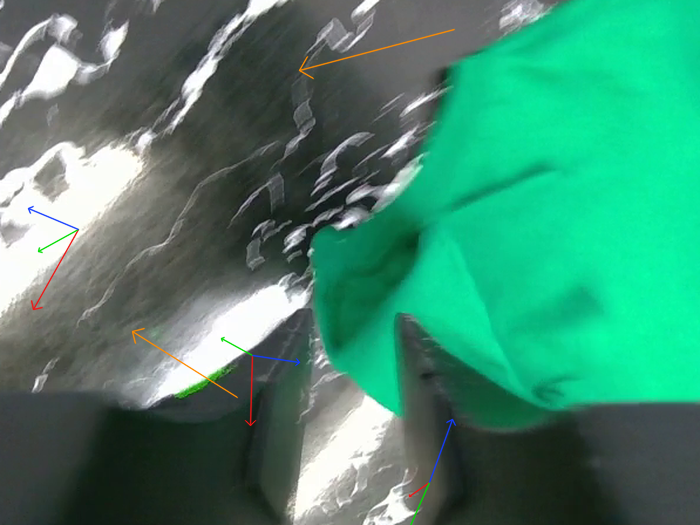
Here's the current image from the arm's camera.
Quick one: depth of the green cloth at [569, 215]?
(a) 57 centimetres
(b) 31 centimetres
b
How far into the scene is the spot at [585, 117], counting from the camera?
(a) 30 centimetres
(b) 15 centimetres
a
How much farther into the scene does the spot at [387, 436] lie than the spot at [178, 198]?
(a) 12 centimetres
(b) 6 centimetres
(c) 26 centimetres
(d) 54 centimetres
b
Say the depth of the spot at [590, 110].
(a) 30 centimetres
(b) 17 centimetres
a
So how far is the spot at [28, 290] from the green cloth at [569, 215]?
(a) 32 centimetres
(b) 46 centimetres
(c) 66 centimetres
a
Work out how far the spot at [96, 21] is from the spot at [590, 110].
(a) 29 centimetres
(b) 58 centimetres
a
